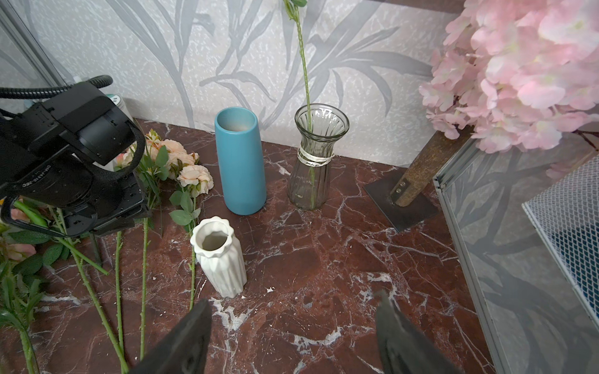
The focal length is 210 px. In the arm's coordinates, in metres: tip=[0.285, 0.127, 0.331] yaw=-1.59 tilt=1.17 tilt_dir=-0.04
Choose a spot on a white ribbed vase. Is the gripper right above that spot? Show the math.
White ribbed vase: at (220, 259)
Spot straight below the gripper: (284, 361)
Gap right in the image ~ -0.088 m
Gap up in the image ~ 0.089 m
Image right, in the arm's axes = (cos(yaw), sin(yaw)) = (cos(-1.59), sin(-1.59)) = (-0.019, -1.000)
Image up, in the arm's axes = (-sin(yaw), cos(yaw)) = (1.000, -0.019)
Move = gap right * image right + gap up * image up = -0.088 * (-0.019, -1.000) + 0.089 * (1.000, -0.019) = (0.091, 0.086) m
Target = tip + move = (0.285, 0.127) + (0.091, 0.086) = (0.376, 0.213) m
Distance to move = sqrt(0.091**2 + 0.086**2) = 0.125 m
Lined up (within 0.02 m)? 0.125 >= 0.02, so no
